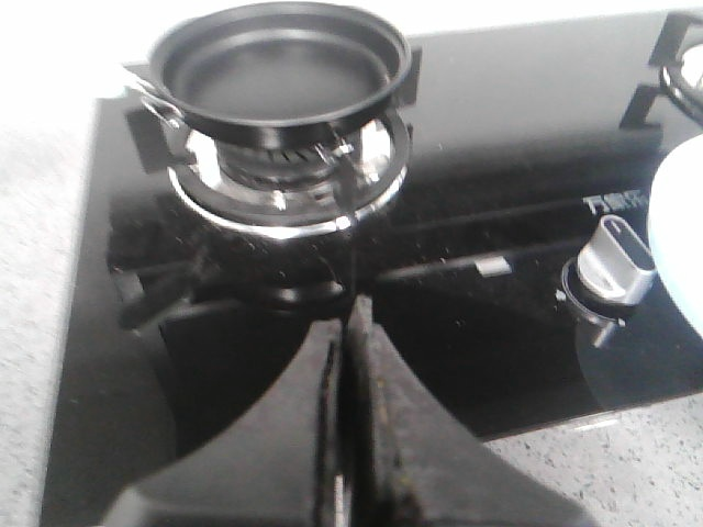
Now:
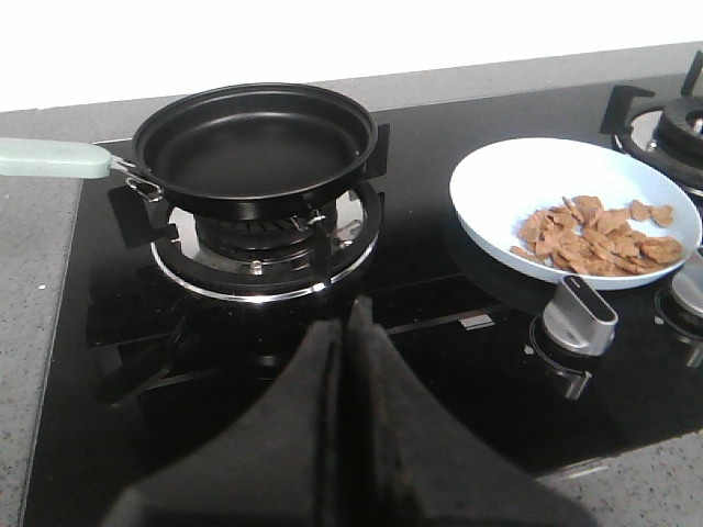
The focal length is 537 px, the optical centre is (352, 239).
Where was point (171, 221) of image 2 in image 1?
[190, 146]
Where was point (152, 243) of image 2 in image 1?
[171, 169]
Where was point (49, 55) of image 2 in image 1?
out of view
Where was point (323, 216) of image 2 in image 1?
[350, 147]
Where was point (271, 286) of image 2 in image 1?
[294, 218]
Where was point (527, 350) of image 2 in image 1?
[559, 295]
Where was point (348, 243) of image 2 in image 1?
[374, 176]
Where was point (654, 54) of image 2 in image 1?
out of view
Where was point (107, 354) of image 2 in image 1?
[127, 279]
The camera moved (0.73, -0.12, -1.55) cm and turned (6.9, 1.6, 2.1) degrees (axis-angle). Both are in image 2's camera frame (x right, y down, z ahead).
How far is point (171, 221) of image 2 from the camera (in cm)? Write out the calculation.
Match in image 1: (190, 146)
Lens distortion: small
With the camera's turn undone = (190, 146) rotated by (-6.9, -1.6, -2.1) degrees = (174, 217)
Disparity in y = 217 − 221 = -4 px, too small to triangulate
Depth by eye ≈ 40.6 cm
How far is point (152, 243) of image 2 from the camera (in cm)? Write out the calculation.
Match in image 1: (171, 169)
Lens distortion: small
With the camera's turn undone = (171, 169) rotated by (-6.9, -1.6, -2.1) degrees = (154, 241)
Disparity in x = 154 − 152 = 2 px, too small to triangulate
Depth by eye ≈ 40.1 cm
